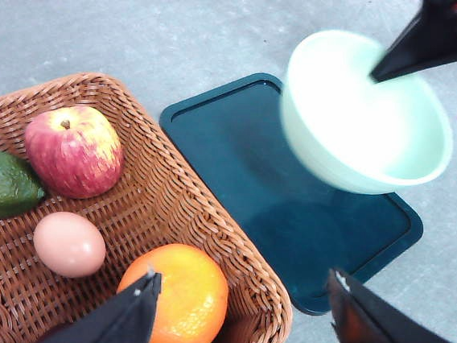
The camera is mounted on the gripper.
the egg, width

About 5.7 cm, judging by the image.

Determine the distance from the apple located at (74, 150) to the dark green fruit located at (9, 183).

They're about 5.8 cm apart.

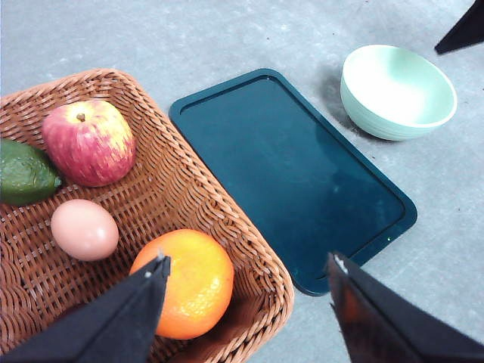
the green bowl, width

About 13.9 cm, judging by the image.

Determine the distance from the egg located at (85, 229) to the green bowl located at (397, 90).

They're about 43.8 cm apart.

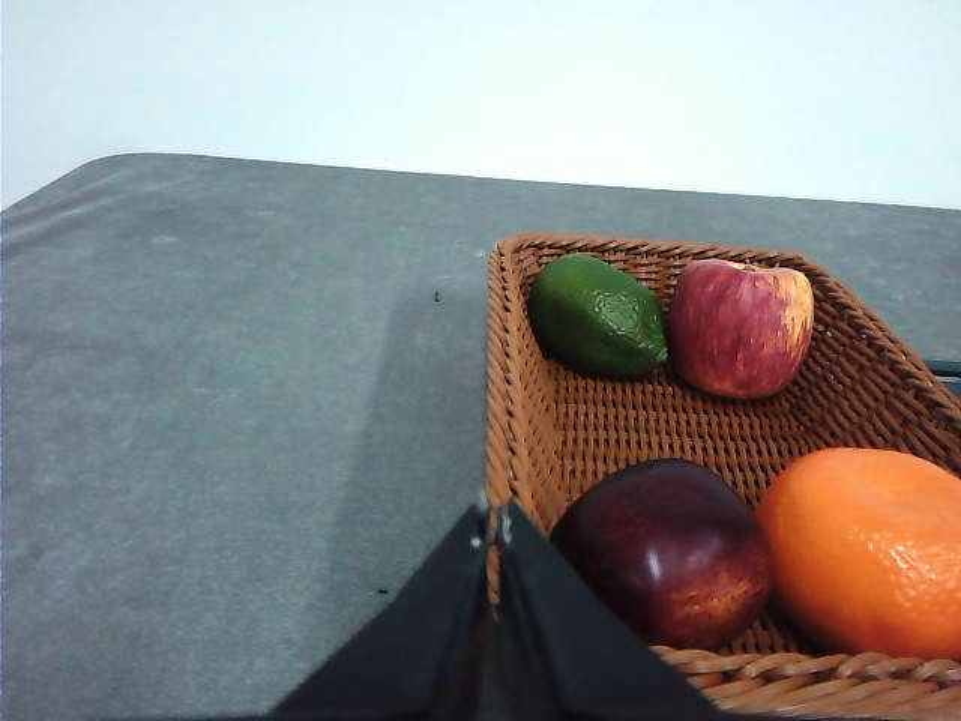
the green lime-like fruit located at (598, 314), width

About 5.8 cm, judging by the image.

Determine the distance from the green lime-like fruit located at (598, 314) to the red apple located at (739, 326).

They're about 6.8 cm apart.

